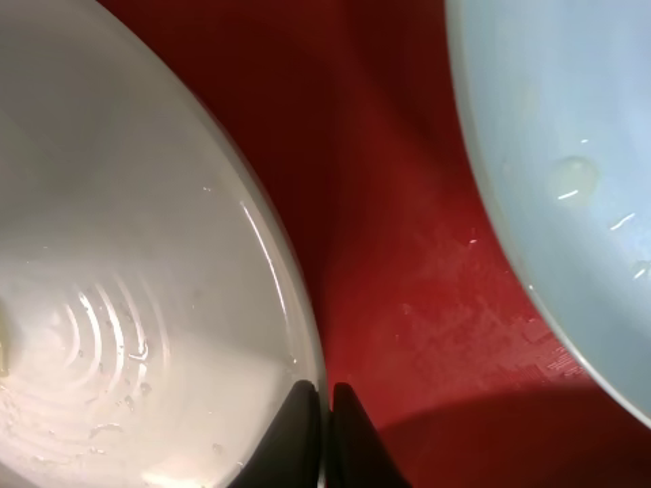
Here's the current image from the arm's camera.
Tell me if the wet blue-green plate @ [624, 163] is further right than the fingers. yes
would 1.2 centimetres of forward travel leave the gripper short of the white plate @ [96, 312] yes
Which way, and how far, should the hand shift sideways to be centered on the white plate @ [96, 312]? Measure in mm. 59 millimetres to the left
